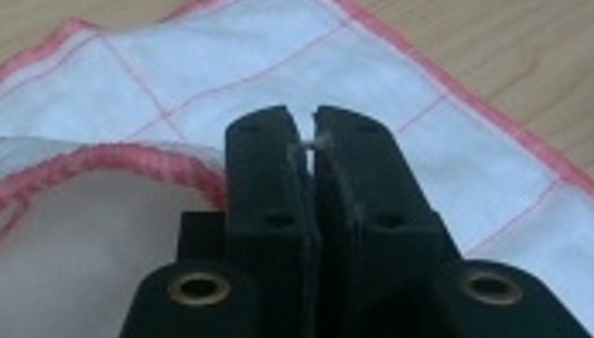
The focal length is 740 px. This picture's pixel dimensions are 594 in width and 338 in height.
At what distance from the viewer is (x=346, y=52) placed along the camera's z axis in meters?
0.264

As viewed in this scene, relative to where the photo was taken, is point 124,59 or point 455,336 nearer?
point 455,336

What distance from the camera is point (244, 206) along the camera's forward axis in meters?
0.085

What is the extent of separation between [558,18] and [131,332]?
0.277 meters

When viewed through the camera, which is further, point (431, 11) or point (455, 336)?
point (431, 11)

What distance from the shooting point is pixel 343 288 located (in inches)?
3.25

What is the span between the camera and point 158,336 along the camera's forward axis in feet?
0.214

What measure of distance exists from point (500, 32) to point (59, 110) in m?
0.170

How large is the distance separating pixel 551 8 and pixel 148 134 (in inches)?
7.03

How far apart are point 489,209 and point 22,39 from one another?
0.163 metres

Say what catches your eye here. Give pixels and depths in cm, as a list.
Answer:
- cloth (462, 162): 24.4 cm

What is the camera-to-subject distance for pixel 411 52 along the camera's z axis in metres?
0.274

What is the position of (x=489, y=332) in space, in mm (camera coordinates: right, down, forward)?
(17, 15, 68)

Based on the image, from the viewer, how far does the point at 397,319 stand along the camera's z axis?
81 millimetres

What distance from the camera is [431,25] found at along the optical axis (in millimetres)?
288

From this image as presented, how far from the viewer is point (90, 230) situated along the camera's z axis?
0.158 meters

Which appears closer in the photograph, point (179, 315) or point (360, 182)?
point (179, 315)

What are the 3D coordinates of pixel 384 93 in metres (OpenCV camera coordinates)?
(0.029, -0.026, 0.255)
